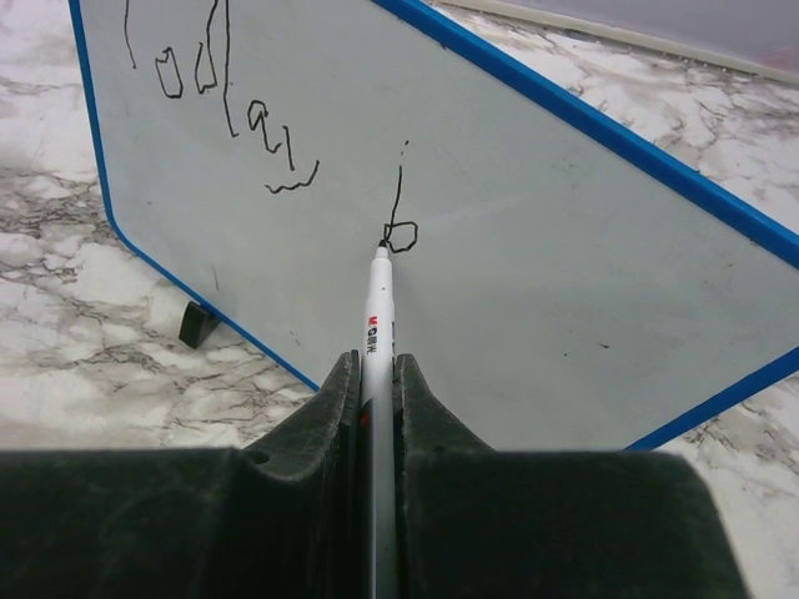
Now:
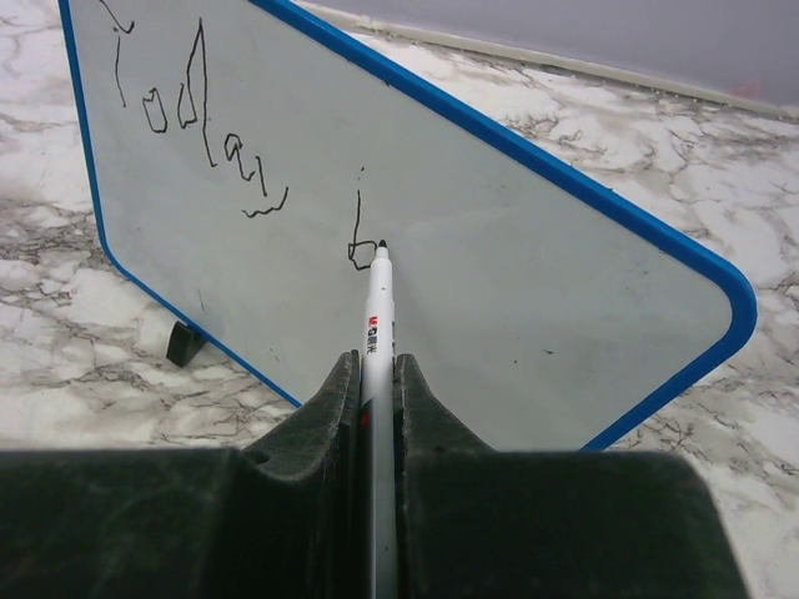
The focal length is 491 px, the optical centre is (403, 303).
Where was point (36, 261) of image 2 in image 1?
[38, 235]
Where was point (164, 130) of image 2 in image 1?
[179, 95]
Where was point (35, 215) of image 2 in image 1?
[35, 185]
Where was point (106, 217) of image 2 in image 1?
[112, 189]
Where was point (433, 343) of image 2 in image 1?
[473, 333]
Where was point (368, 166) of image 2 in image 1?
[414, 140]
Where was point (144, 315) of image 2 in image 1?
[154, 293]
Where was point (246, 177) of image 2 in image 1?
[271, 149]
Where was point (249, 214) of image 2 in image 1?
[272, 189]
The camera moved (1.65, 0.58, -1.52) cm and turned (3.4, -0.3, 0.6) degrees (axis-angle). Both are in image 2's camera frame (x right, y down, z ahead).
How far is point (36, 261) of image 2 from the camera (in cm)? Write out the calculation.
Match in image 1: (38, 235)
Lens distortion: small
Corrected for the turn = (38, 235) rotated by (-3.4, 0.3, -0.6) degrees = (44, 268)
Disparity in x = 44 - 36 = 8 px, too small to triangulate
Depth by eye ≈ 33.6 cm
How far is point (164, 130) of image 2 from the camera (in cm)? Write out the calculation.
Match in image 1: (179, 95)
Lens distortion: small
Corrected for the turn = (179, 95) rotated by (-3.4, 0.3, -0.6) degrees = (185, 131)
Disparity in x = 185 - 164 = 21 px
Pixels from centre = 185 - 403 = -218 px
Depth = (focal length × move right - pixels from centre × move ahead) / disparity = (491 × 1.65 - (-218) × (-1.52)) / 21 = (810.15 - 331.36) / 21 = 478.79 / 21 = 22.8 cm
